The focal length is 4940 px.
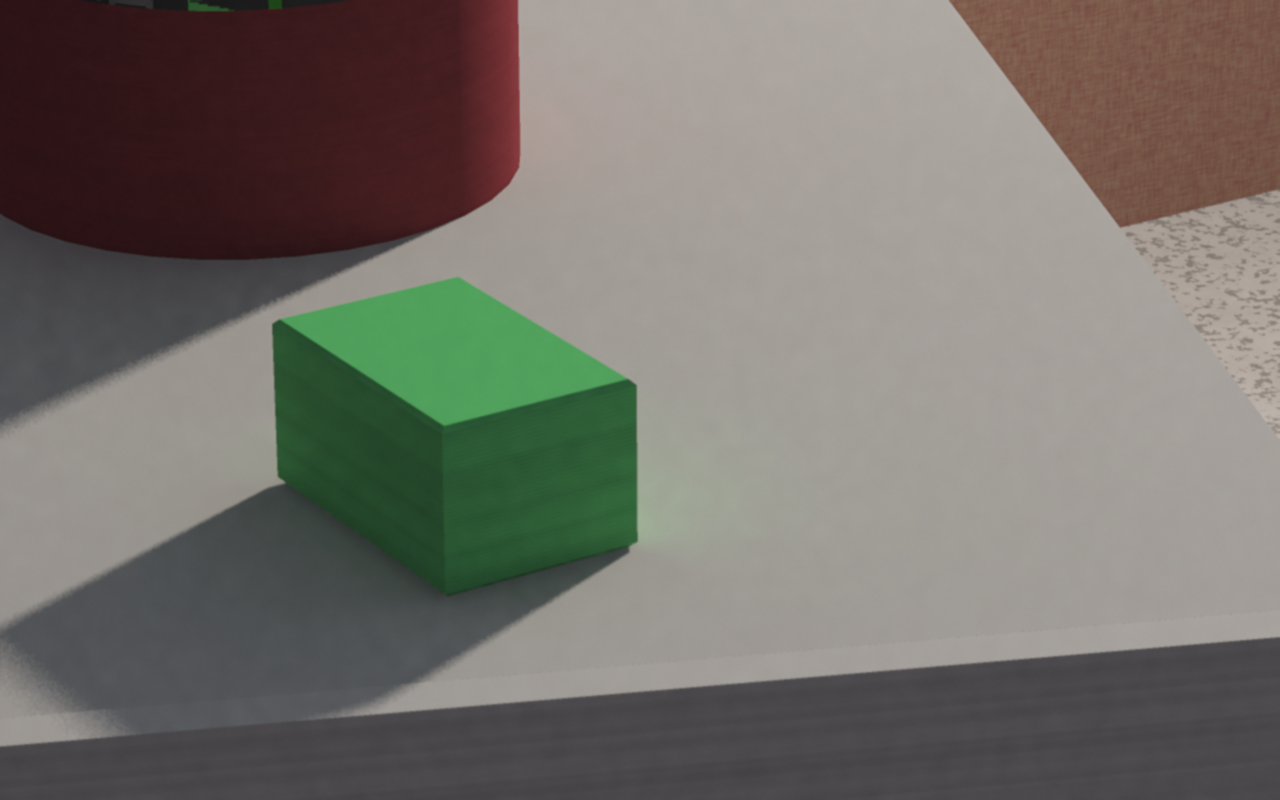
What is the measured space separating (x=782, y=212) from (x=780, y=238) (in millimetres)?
11

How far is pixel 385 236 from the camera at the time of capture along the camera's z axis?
76.1cm

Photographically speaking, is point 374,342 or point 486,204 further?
point 486,204

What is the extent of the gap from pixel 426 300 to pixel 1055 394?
94 mm

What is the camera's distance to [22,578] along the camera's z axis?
0.650 metres

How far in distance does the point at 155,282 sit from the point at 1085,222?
14.4 cm

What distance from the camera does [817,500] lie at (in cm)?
67.2

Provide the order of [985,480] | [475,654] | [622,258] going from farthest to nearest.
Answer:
[622,258] > [985,480] > [475,654]

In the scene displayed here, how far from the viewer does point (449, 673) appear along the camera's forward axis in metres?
0.623

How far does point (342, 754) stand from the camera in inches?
24.14

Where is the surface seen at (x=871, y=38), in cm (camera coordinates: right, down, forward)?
(4.0, -6.2, 84.9)

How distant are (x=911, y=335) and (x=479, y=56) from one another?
0.088m

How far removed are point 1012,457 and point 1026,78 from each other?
3887 millimetres

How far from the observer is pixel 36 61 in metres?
0.753

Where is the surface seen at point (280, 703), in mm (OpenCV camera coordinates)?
(-45, 38, 615)

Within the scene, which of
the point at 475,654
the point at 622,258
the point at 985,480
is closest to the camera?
the point at 475,654

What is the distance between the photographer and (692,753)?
622 millimetres

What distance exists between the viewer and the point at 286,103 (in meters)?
0.746

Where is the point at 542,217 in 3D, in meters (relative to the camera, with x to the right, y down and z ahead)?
(-0.015, -0.028, 0.771)

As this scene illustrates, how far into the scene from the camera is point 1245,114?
4.706 meters

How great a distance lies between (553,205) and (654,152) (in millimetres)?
29

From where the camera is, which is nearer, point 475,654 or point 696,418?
point 475,654
